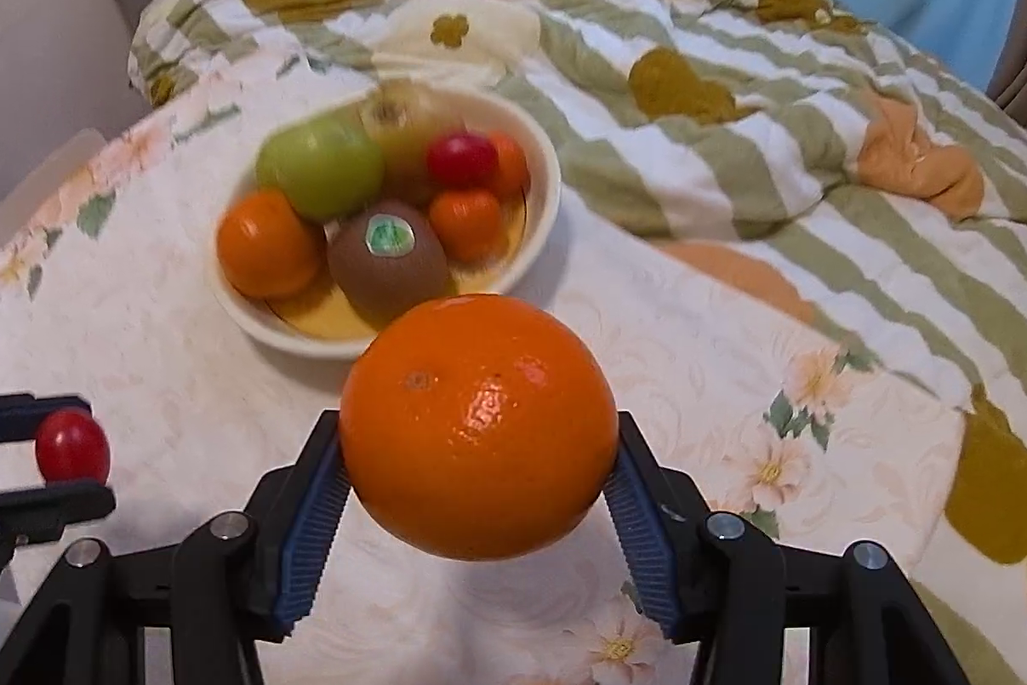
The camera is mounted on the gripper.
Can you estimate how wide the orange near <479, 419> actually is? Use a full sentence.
The real-world width of the orange near <479, 419> is close to 5.4 centimetres.

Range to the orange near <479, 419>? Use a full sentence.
Relative to the camera, the orange near <479, 419> sits at a depth of 8.7 centimetres.

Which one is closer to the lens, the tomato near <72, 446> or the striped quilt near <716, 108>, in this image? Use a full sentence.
Of the striped quilt near <716, 108> and the tomato near <72, 446>, the one nearer the lens is the tomato.

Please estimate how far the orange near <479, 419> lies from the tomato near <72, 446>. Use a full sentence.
The Euclidean distance from the orange near <479, 419> to the tomato near <72, 446> measures 14.4 centimetres.

